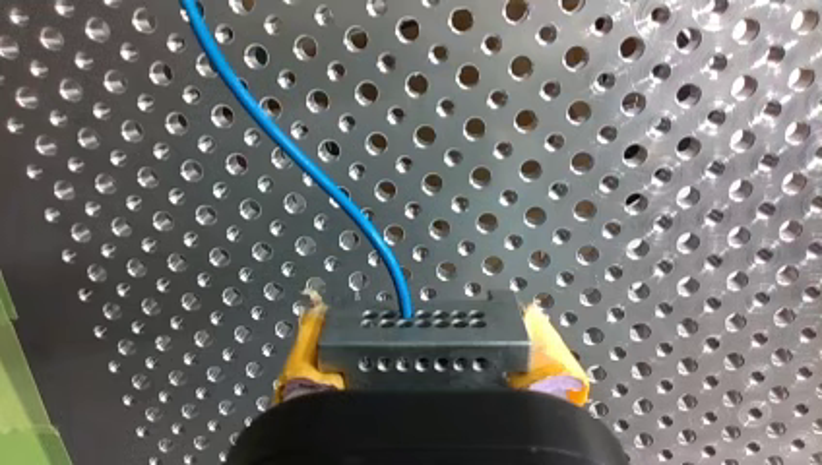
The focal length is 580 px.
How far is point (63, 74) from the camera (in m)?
0.237
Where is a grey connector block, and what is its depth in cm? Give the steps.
Position in the image: (448, 349)
Edge pixels: (318, 358), (526, 336)
Apparent size = √((526 - 318)² + (358 - 336)²) = 209 px
Actual size ≈ 4.2 cm
Depth = focal length × actual size / apparent size = 580 × 4.2 / 209 = 11.7 cm
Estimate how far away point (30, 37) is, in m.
0.232
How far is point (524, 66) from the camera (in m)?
0.224
